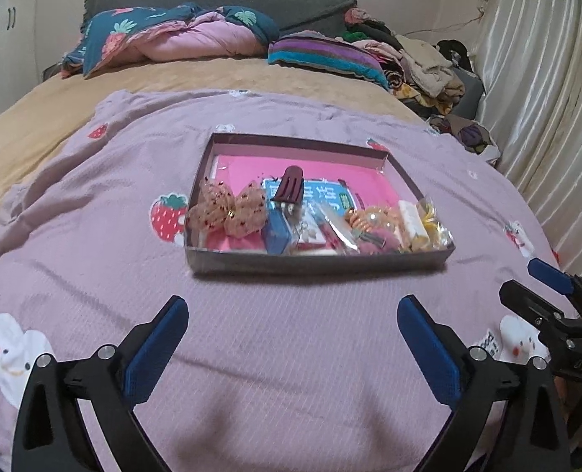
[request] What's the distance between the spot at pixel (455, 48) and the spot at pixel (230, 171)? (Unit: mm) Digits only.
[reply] 2257
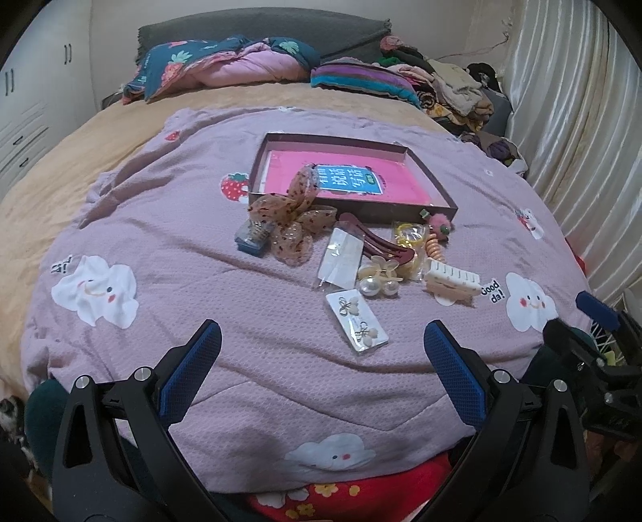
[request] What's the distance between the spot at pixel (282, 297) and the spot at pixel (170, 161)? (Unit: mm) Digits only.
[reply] 339
